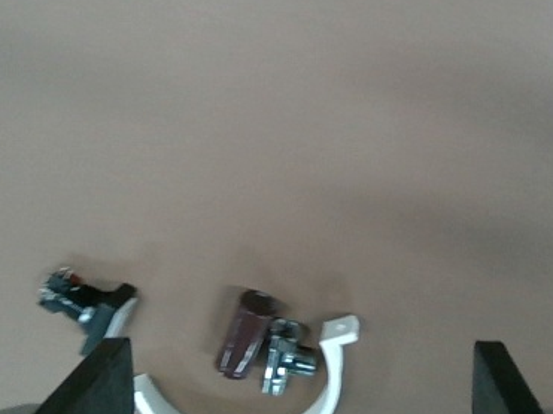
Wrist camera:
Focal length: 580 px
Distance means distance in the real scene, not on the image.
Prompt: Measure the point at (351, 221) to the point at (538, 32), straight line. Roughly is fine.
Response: 18 cm.

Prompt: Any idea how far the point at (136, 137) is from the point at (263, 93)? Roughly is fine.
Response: 9 cm.

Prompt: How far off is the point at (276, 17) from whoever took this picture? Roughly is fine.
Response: 37 cm.

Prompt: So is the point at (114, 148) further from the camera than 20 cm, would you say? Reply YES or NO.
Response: YES.

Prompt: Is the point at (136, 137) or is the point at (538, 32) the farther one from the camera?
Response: The point at (136, 137).

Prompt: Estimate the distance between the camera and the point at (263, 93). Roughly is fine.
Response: 39 cm.

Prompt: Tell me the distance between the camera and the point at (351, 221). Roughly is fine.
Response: 42 cm.

